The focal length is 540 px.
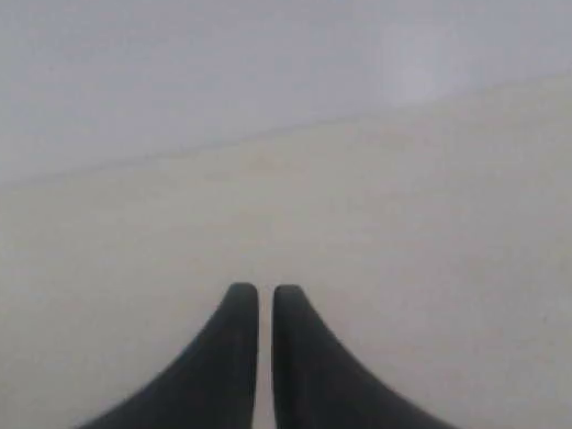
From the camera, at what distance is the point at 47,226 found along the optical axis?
56.1cm

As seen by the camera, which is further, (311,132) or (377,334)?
(311,132)

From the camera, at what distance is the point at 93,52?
0.538m

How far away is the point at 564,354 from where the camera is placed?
1.098 ft

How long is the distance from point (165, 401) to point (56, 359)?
377 mm

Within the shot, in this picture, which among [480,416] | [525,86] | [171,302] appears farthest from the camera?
[525,86]

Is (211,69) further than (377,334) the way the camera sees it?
Yes

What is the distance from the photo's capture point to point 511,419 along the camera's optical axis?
0.298 m

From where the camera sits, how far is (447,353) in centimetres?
34.5

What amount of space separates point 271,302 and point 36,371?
0.353 metres

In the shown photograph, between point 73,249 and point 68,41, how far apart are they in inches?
8.14

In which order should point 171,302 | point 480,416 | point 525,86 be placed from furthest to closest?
point 525,86, point 171,302, point 480,416

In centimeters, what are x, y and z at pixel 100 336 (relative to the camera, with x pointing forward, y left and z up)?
(42.4, 14.5, -9.5)

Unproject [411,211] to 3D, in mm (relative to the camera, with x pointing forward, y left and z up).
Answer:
(472, -108, 3)

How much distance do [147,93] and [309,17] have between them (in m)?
0.186

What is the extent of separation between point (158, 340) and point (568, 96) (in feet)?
1.560

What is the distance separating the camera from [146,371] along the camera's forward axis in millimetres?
379

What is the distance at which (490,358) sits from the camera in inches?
13.46

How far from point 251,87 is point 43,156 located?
0.824 feet

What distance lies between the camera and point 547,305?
36.8 centimetres

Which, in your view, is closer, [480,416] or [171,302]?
[480,416]

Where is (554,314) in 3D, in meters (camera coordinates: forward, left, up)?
(0.361, -0.174, -0.065)

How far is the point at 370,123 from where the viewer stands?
0.608 metres
